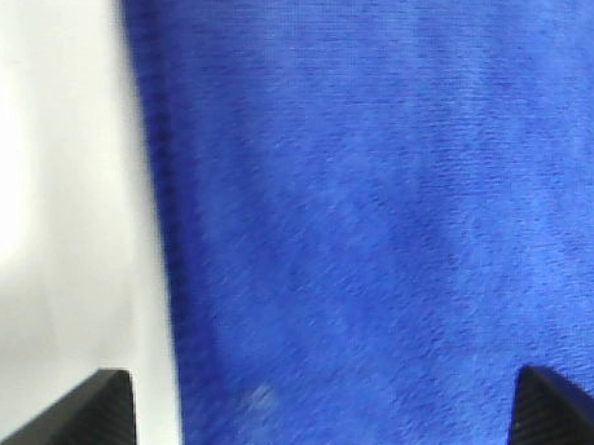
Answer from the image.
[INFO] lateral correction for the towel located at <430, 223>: right
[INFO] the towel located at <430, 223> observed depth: 168 millimetres
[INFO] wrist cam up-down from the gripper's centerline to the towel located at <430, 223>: up by 19 millimetres
